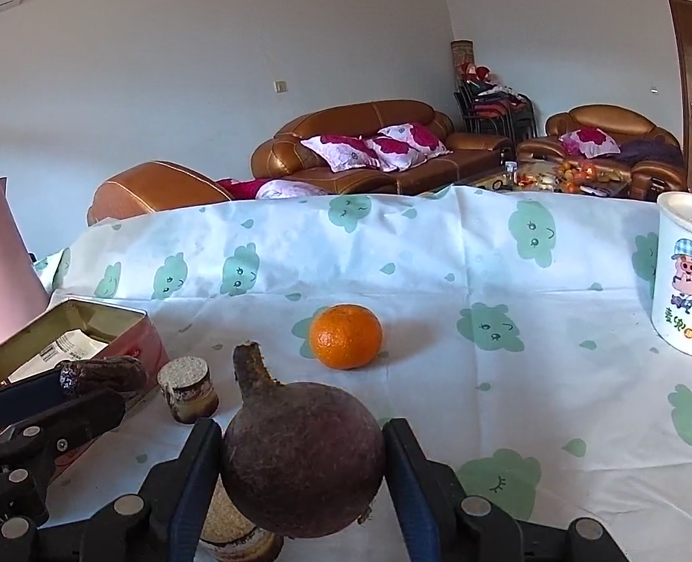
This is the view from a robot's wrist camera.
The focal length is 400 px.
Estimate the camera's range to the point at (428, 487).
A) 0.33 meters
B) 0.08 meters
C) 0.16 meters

B) 0.08 meters

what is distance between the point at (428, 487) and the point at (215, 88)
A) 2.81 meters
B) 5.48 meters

A) 2.81 meters

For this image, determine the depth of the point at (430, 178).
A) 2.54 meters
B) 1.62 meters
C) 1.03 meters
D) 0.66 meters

A) 2.54 meters

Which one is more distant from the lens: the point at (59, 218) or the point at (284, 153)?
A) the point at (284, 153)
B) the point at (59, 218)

A) the point at (284, 153)

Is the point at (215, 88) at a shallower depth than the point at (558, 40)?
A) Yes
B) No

A) Yes

